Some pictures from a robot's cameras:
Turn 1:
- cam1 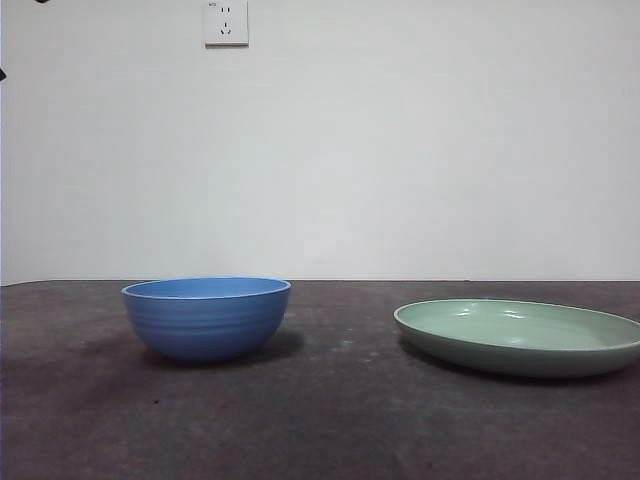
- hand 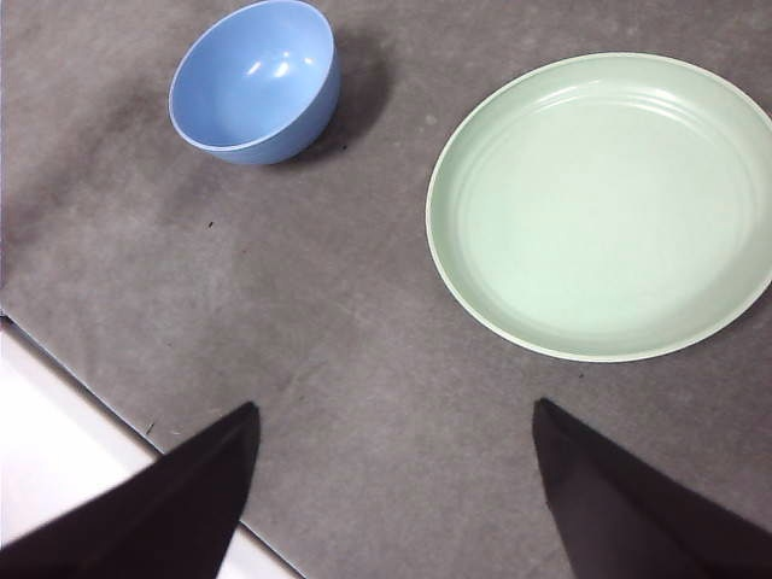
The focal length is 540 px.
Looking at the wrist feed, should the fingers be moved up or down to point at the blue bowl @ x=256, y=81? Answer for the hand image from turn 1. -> up
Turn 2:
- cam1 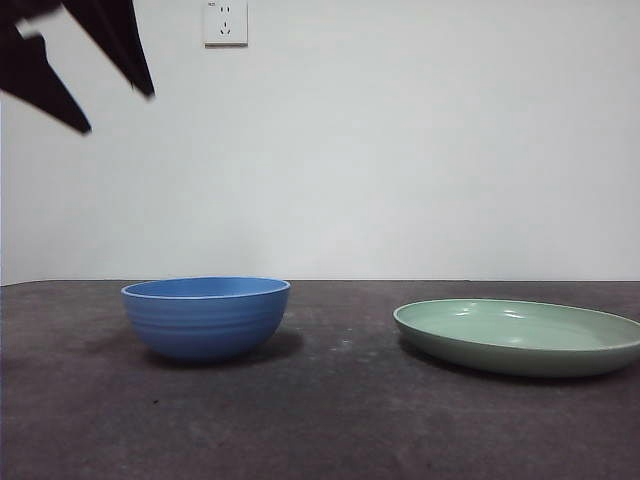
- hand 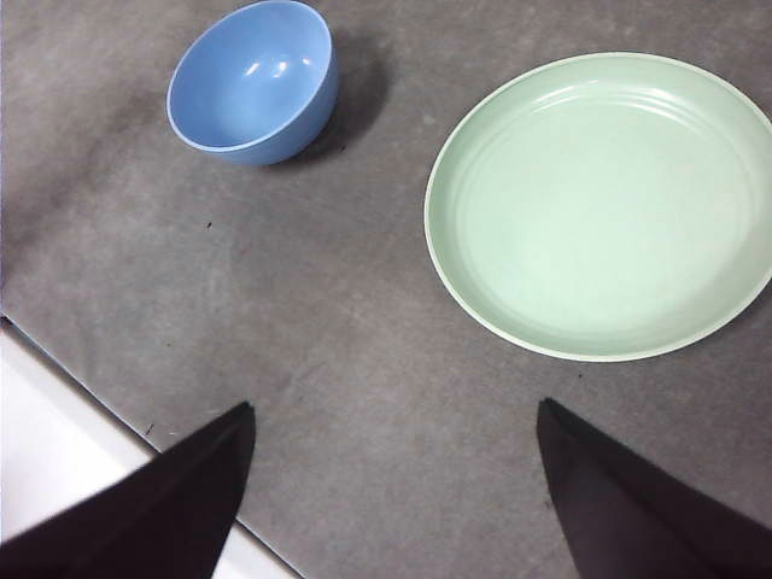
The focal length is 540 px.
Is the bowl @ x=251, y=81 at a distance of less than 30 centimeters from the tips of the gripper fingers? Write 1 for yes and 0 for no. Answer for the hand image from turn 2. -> 0
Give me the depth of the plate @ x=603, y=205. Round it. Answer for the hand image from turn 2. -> 34 centimeters
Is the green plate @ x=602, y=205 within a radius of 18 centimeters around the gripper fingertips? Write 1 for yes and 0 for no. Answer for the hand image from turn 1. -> 0
